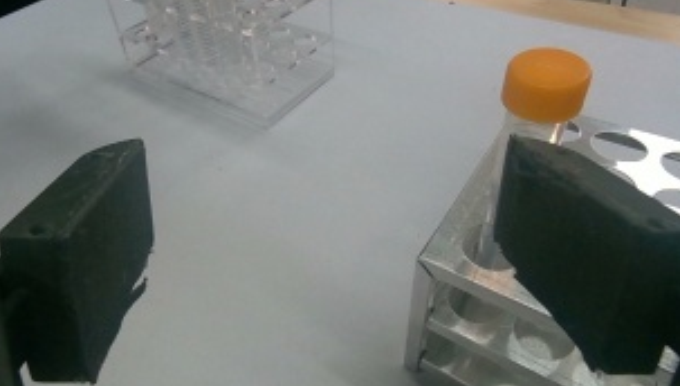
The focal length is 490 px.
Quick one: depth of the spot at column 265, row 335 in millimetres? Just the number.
219

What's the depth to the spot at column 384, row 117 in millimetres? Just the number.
333

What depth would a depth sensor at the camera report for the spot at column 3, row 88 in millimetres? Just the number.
373

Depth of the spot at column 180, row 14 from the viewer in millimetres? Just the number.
315

